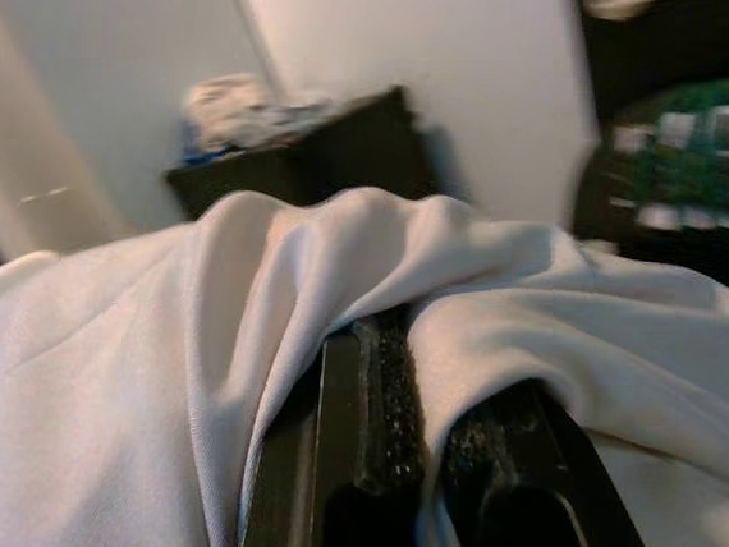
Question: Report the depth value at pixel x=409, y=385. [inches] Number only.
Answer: 2.7

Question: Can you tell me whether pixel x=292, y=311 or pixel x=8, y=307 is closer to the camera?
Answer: pixel x=292, y=311

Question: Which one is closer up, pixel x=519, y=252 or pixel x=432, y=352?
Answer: pixel x=432, y=352

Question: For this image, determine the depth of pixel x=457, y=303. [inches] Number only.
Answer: 3.5

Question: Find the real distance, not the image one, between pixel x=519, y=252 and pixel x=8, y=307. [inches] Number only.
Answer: 4.8

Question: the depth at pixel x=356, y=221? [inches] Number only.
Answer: 3.9

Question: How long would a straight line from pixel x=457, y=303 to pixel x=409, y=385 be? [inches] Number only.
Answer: 1.0

